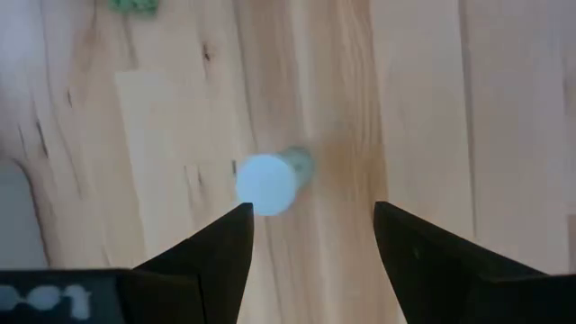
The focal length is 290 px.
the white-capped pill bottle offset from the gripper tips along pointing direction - 1.0 centimeters
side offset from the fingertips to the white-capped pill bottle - 1.9 centimeters to the left
